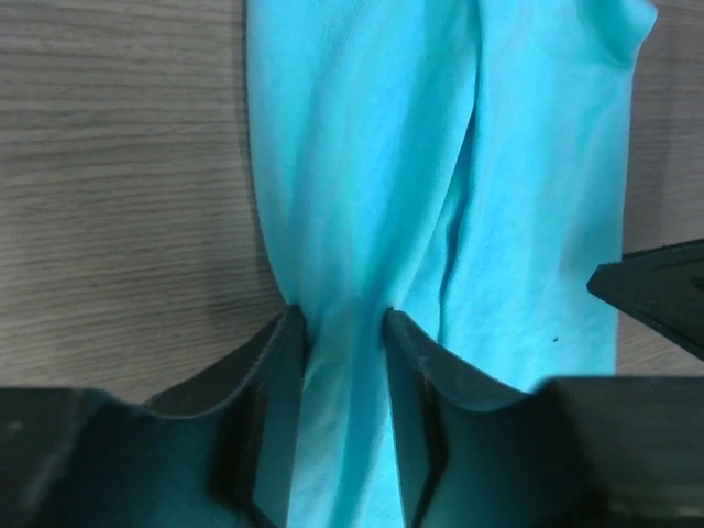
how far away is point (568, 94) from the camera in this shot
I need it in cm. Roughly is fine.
18

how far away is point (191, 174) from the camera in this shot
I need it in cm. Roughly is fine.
13

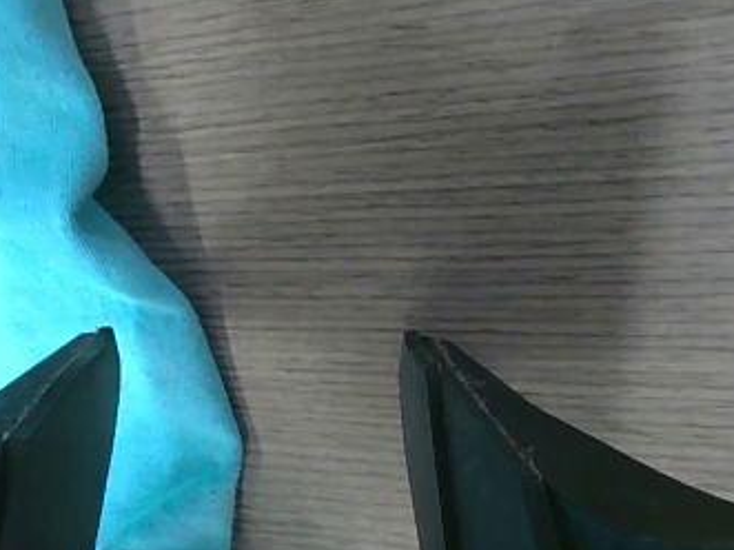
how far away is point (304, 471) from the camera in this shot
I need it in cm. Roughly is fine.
17

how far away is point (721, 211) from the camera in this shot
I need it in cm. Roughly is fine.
13

